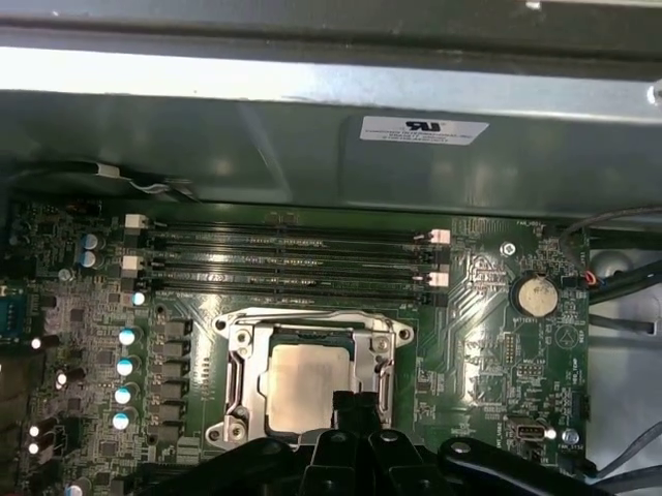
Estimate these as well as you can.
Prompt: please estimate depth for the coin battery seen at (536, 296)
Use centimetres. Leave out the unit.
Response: 20.6

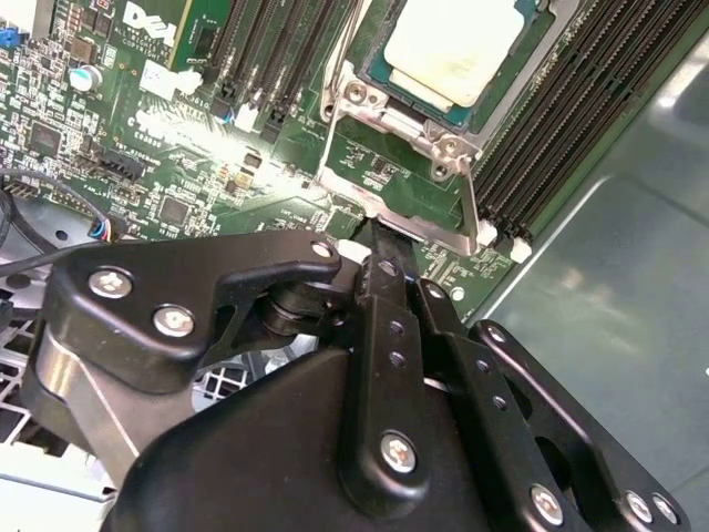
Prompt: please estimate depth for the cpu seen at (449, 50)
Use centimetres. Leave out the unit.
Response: 16.6

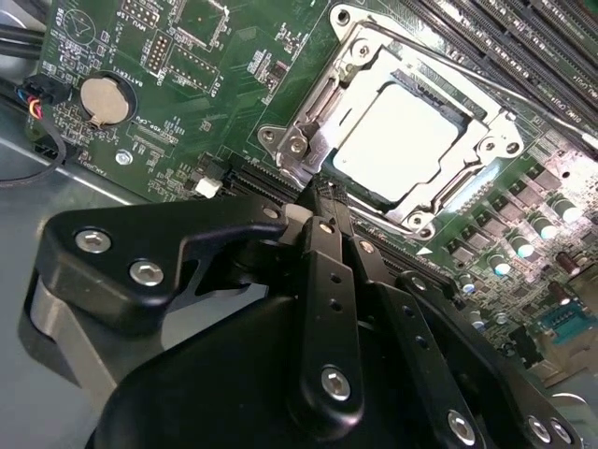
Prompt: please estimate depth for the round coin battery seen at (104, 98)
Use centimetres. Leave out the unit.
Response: 15.3

